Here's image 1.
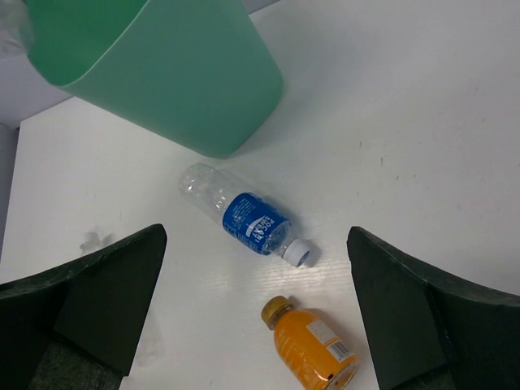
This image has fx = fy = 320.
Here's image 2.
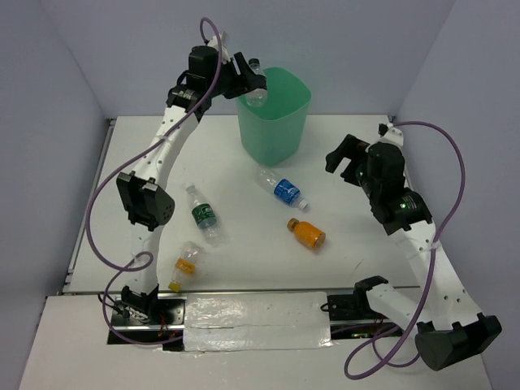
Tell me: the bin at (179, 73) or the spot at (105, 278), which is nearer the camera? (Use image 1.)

spot at (105, 278)

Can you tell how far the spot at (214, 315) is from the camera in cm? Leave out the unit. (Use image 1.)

45.4

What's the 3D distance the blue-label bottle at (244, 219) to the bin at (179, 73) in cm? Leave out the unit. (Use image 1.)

18.3

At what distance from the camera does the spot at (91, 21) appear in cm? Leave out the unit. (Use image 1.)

40.9

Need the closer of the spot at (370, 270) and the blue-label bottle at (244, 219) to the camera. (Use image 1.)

spot at (370, 270)

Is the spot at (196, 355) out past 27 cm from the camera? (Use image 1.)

yes

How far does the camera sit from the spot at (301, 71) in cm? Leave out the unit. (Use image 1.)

48.8

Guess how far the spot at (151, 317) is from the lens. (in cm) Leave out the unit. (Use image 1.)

49.9

